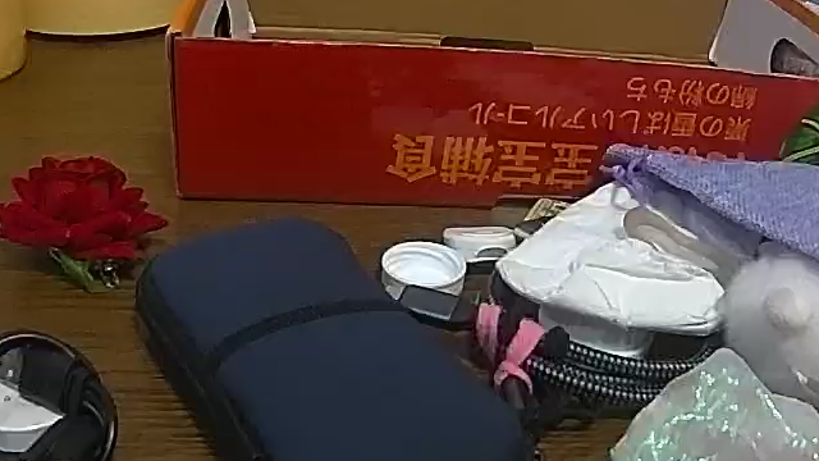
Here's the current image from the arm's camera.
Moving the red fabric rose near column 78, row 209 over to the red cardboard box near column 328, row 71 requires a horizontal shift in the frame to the right.
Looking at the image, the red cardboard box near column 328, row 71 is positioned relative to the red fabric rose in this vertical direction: up.
